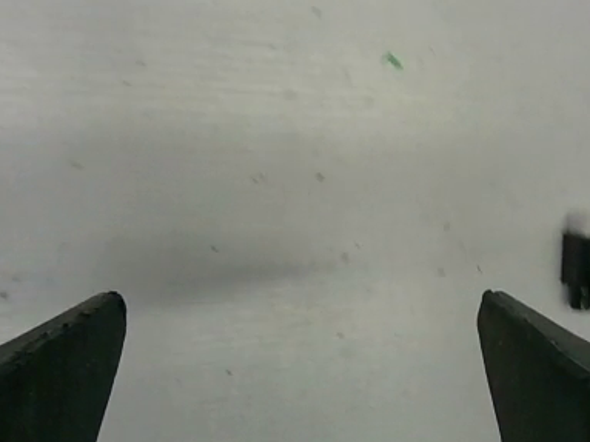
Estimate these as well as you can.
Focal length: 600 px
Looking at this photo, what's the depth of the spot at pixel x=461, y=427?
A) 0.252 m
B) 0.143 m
A
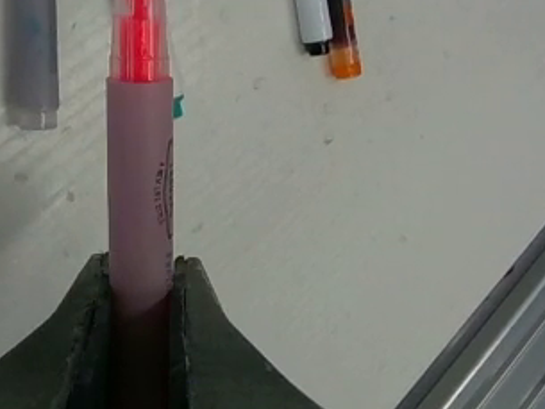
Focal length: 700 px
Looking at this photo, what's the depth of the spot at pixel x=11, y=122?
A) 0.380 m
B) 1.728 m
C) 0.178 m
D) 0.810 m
C
